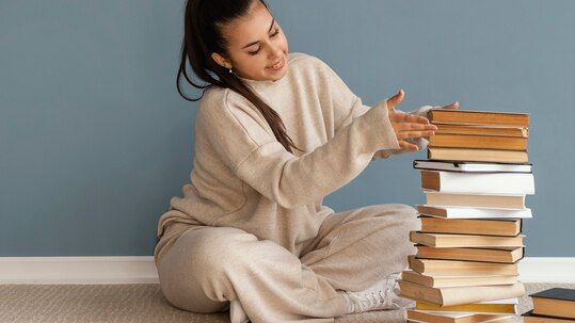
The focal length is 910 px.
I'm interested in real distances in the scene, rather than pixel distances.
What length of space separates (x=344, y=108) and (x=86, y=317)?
0.80 metres

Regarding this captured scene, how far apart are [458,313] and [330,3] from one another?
1.03m

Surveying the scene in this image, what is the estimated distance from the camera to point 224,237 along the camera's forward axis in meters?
1.97

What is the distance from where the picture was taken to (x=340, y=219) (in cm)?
227

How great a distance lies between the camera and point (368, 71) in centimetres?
251

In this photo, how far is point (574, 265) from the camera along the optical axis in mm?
2524

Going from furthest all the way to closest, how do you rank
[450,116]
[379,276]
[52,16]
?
[52,16]
[379,276]
[450,116]

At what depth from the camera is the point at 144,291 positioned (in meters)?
2.40

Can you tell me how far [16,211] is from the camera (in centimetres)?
256

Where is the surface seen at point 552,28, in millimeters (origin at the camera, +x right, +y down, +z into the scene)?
(726, -366, 2489)

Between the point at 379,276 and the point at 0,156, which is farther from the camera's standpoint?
the point at 0,156

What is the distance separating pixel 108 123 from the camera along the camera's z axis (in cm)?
254

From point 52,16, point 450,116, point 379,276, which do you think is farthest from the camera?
point 52,16

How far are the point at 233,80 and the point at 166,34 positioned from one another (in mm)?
482

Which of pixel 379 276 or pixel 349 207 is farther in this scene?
pixel 349 207

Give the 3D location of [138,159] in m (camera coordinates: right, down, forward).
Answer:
(-0.41, -0.01, 2.54)

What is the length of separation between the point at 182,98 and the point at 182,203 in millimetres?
386

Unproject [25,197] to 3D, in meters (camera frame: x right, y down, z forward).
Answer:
(-0.73, 0.10, 2.56)

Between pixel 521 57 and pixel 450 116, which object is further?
pixel 521 57

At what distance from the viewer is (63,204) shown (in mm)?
2557

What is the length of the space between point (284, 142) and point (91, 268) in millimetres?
778

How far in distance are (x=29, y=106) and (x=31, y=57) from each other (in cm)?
14

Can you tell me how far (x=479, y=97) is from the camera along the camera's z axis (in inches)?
98.4
